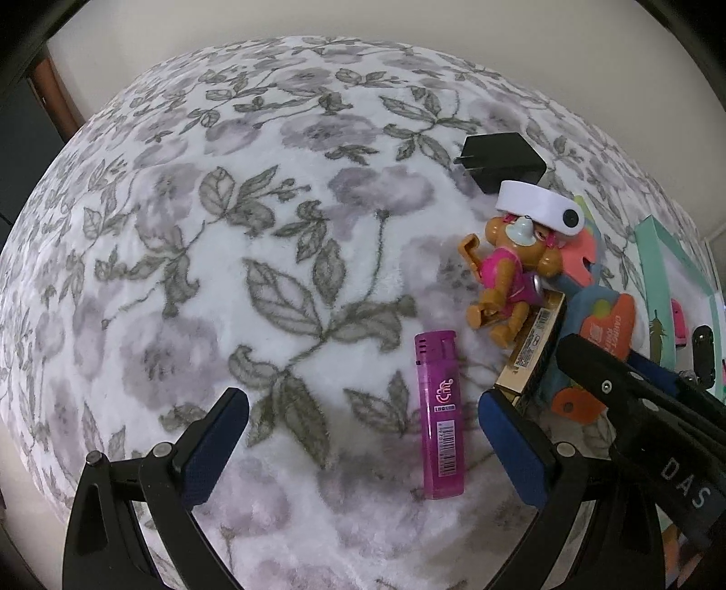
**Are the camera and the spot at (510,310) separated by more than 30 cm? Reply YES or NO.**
NO.

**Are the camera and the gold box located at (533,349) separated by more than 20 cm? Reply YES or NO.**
NO.

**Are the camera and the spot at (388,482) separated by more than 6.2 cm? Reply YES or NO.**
YES.

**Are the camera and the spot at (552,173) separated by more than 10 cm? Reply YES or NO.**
YES.

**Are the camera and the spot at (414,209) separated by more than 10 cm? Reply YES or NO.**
YES.

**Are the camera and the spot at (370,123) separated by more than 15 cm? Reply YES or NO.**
YES.

